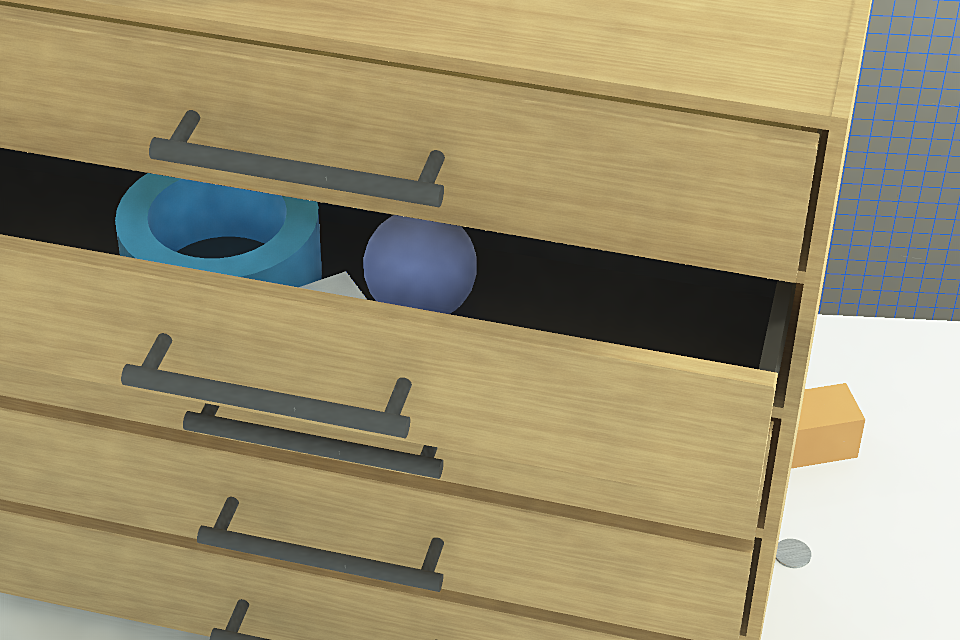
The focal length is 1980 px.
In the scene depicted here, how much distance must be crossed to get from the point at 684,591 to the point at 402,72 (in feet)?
1.22

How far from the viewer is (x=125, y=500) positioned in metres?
1.23

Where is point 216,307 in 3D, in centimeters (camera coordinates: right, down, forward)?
(-13.3, -0.6, 99.9)

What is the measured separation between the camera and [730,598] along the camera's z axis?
1.15 metres

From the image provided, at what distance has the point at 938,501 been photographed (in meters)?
1.41

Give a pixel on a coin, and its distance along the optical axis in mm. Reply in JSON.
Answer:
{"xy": [793, 553], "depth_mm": 1367}

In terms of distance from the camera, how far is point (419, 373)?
99.5cm

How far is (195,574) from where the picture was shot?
1257 mm

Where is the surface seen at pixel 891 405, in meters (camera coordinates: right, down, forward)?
(0.307, 0.064, 1.479)

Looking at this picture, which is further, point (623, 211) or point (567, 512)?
point (567, 512)

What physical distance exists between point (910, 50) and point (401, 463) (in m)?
0.79

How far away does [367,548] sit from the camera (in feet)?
3.93

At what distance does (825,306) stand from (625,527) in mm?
807

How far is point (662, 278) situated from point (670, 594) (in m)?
0.19

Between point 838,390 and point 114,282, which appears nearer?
point 114,282

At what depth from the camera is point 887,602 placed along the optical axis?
1.34 meters

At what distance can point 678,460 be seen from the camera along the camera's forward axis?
990 mm

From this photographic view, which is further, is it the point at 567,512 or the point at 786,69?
the point at 567,512
